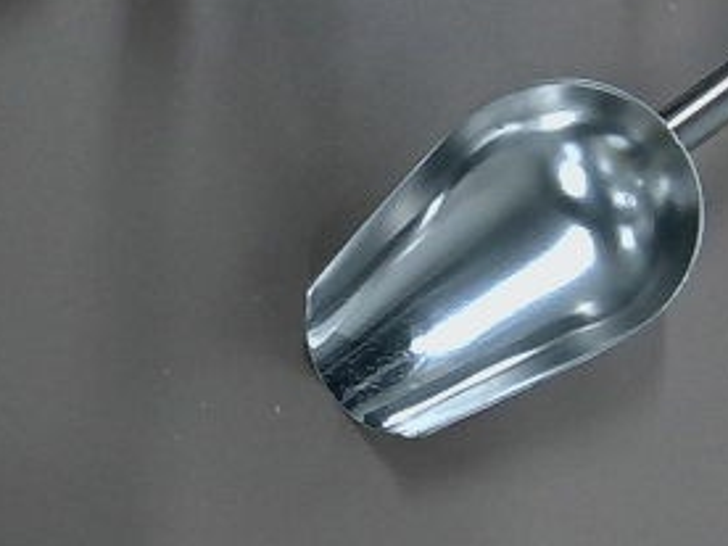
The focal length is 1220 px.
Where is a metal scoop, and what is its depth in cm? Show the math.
Location: (539, 238)
Edges: (556, 82), (666, 301)
Apparent size = √((666 − 556)² + (301 − 82)²) = 245 px
Physical size ≈ 8.7 cm
Distance = focal length × physical size / apparent size = 1220 × 8.7 / 245 = 43.3 cm
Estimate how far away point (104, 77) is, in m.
0.481
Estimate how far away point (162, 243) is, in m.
0.468
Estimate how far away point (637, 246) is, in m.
0.436
